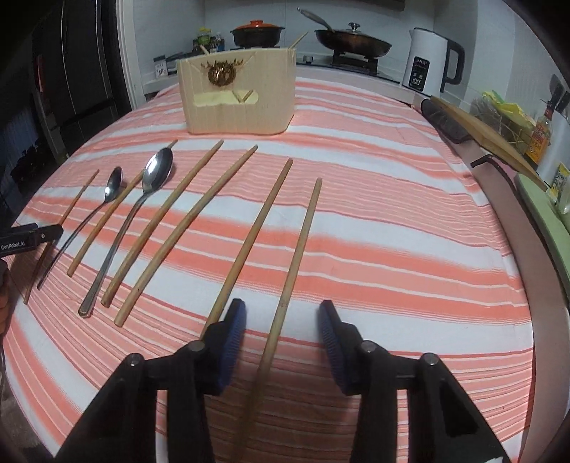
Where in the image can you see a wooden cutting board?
(477,125)

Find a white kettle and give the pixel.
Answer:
[428, 64]

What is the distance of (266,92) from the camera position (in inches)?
8.89

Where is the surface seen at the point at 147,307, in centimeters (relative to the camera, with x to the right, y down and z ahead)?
(-9.0, 4.1, 12.4)

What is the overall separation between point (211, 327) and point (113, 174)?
23.2cm

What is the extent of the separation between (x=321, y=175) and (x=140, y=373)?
21.8 cm

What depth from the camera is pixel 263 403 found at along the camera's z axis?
0.306ft

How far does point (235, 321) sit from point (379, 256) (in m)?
0.11

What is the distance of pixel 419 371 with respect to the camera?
61 millimetres

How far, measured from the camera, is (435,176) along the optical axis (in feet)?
0.73

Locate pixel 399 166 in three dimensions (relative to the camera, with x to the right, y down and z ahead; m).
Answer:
(0.146, -0.099, 0.231)

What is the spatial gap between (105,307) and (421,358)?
19.3cm

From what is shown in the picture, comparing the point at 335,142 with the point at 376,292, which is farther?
the point at 335,142

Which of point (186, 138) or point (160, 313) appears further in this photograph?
point (186, 138)

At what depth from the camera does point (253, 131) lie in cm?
27.2

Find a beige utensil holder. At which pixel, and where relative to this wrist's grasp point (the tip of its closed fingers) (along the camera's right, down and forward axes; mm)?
(239, 96), offset (-56, -230, 103)

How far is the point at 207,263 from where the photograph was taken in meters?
0.15

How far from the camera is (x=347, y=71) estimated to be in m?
0.53

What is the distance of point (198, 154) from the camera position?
0.798 feet
